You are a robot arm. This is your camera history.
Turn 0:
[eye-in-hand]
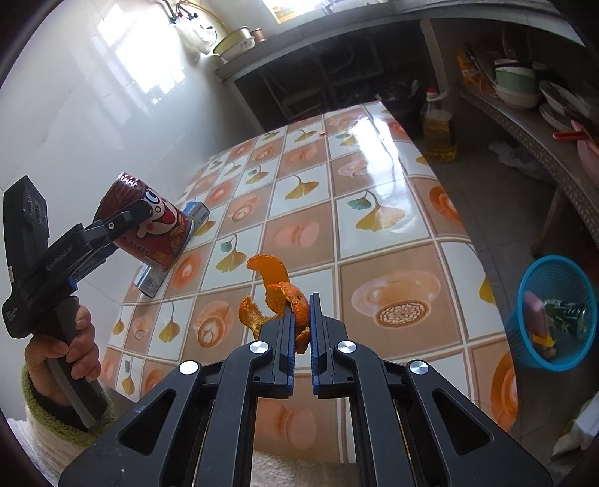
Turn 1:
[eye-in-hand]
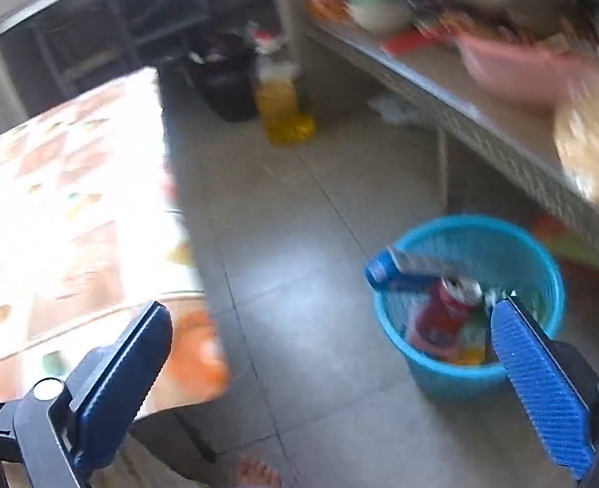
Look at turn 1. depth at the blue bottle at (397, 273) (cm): 47
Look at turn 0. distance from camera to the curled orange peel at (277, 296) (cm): 12
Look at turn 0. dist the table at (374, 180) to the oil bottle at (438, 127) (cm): 82
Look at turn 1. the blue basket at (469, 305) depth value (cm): 48
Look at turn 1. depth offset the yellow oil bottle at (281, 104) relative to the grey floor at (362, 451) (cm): 57
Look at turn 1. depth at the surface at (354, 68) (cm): 112
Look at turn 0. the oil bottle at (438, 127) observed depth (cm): 78
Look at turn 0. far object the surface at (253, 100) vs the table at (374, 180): surface at (253, 100)
